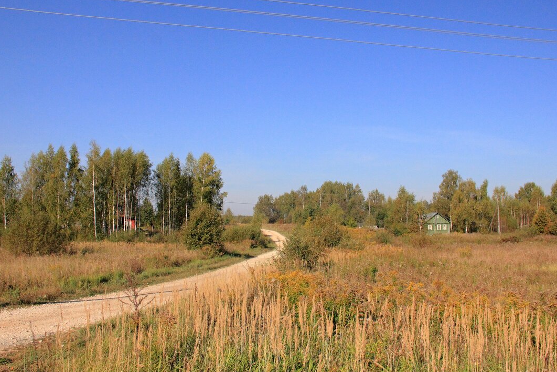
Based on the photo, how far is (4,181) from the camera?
42.3 metres

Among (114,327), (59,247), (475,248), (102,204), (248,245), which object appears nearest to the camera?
(114,327)

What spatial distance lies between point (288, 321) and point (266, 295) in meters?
2.70

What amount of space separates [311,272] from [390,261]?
25.6ft

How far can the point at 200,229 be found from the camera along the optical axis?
1017 inches

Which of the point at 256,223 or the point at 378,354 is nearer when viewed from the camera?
the point at 378,354

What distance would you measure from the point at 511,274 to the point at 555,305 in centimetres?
1140

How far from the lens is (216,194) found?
5225cm

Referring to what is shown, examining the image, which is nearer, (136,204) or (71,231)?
(71,231)

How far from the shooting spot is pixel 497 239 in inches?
1917

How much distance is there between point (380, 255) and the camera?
22.2 m

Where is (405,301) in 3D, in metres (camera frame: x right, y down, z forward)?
(2.59, 2.35, 7.73)

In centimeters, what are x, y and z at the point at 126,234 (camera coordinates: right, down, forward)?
(-1631, 515, 4054)

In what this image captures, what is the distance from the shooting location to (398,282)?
10.8m

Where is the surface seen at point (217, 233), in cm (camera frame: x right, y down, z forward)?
(-419, 323, 2597)

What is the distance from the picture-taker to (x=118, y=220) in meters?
47.2

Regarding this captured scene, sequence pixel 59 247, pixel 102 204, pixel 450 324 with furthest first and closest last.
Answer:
pixel 102 204 > pixel 59 247 > pixel 450 324

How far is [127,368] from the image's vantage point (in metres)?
4.24

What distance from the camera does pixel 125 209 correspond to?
44.3 meters

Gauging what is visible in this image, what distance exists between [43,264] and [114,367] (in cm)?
1295

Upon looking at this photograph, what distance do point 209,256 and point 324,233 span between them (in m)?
8.42

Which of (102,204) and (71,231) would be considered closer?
(71,231)

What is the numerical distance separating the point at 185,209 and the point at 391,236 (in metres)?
27.3
